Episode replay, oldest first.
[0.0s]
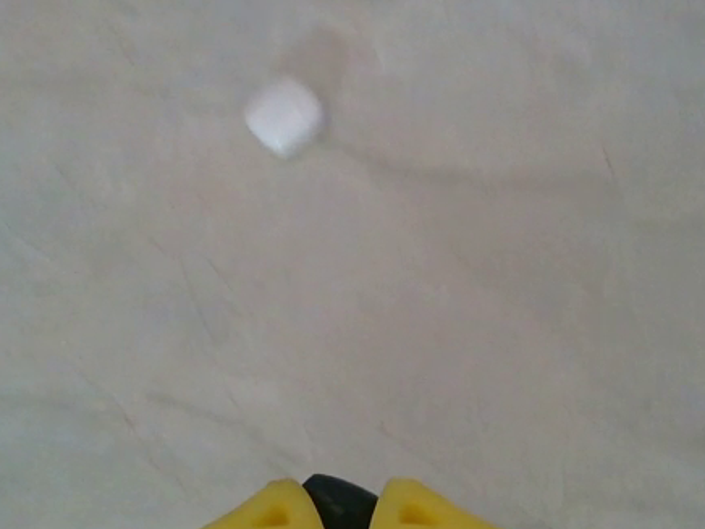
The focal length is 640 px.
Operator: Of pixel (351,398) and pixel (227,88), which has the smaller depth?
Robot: Pixel (351,398), it seems.
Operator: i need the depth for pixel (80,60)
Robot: 49.3 centimeters from the camera.
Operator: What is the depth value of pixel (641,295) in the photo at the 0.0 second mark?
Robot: Roughly 32.7 centimeters from the viewpoint.
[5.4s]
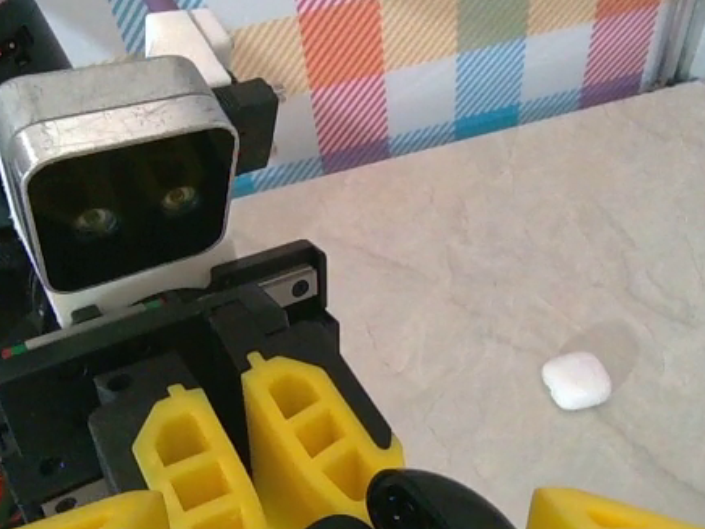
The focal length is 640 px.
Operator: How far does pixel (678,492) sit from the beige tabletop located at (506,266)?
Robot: Around 23.9 centimeters.
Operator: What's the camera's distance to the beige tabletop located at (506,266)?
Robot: Around 59.5 centimeters.
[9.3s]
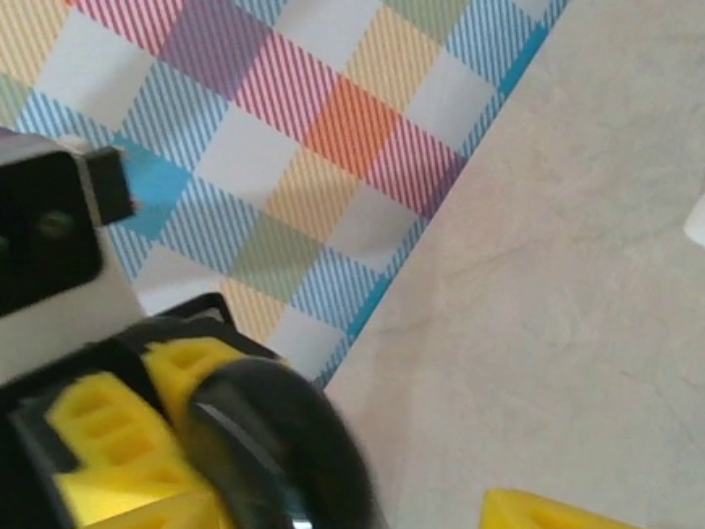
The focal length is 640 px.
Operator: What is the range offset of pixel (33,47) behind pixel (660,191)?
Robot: Something like 14.2 centimeters.
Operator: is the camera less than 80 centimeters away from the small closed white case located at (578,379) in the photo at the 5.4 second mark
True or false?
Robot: True.
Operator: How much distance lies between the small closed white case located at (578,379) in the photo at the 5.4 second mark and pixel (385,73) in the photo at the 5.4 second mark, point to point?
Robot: ~41.2 centimeters
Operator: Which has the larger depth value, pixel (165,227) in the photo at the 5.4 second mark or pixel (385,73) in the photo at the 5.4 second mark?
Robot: Farther: pixel (385,73) in the photo at the 5.4 second mark
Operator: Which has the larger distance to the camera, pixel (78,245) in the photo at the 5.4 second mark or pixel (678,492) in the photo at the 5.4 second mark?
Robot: The more distant is pixel (678,492) in the photo at the 5.4 second mark.
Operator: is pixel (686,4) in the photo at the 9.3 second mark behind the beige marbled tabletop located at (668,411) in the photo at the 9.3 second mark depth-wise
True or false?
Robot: True.
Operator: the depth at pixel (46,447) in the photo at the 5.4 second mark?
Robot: 15.4 centimeters from the camera.
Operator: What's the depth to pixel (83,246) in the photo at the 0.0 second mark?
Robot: Depth: 42.0 centimeters.
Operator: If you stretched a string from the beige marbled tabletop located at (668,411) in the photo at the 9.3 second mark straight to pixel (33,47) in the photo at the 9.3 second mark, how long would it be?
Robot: 62.5 centimeters
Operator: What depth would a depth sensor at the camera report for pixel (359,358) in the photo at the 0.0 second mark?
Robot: Somewhere near 34.6 centimeters.
